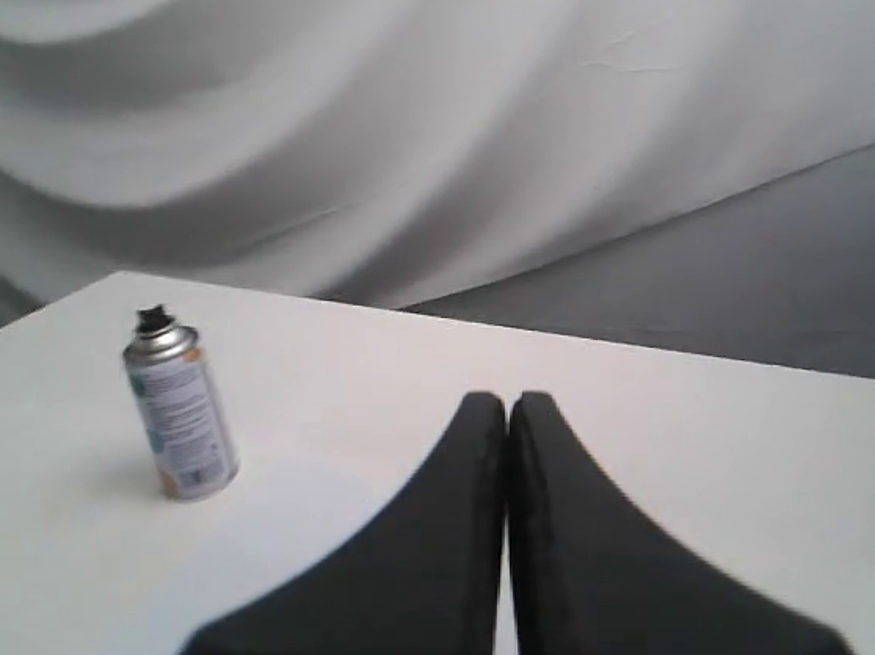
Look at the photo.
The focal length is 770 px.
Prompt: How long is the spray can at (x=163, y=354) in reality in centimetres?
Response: 16.4

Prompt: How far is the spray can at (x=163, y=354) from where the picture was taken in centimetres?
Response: 62.3

